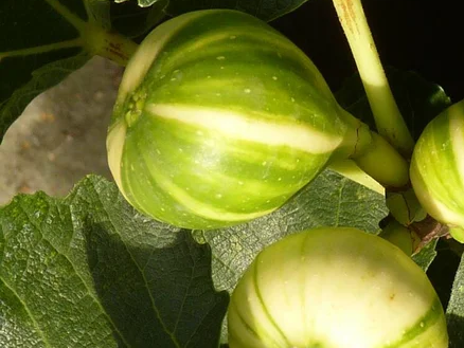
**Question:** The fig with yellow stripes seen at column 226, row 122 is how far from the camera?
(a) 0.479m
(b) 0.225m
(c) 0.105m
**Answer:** (b)

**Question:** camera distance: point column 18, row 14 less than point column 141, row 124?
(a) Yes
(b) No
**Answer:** (b)

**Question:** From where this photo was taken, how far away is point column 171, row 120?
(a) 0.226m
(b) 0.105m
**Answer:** (a)

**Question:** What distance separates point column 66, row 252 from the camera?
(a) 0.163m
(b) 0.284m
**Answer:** (b)

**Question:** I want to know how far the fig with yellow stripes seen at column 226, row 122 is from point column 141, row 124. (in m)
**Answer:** 0.017m

